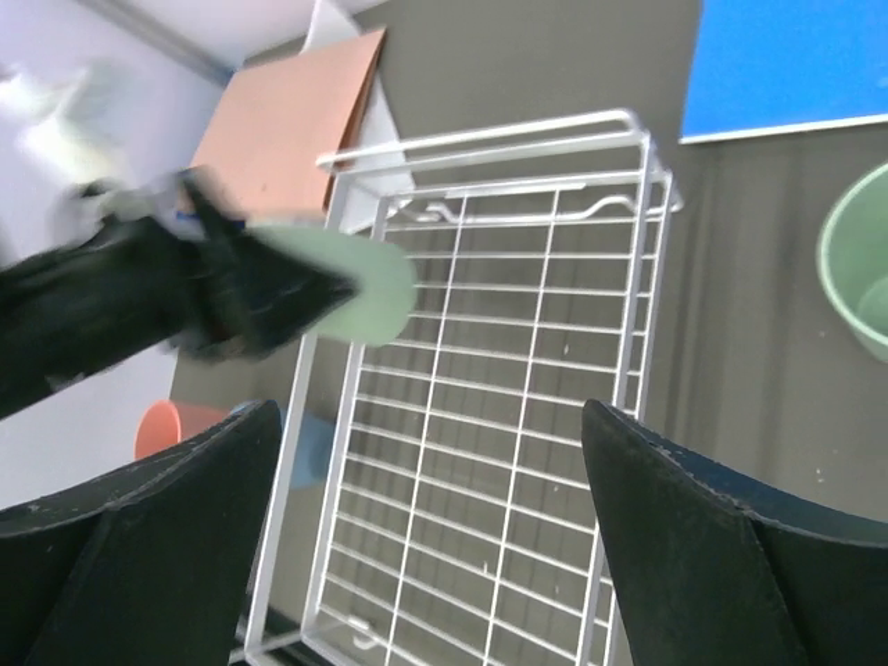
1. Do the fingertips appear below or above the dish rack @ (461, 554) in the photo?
above
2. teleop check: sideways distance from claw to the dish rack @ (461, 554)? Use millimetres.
right 18
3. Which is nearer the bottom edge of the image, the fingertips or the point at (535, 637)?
the point at (535, 637)
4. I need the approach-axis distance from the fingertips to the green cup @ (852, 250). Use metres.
0.128
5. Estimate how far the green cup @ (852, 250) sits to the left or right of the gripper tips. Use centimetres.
right 21.2
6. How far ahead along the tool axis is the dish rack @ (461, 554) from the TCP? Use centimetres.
7.0
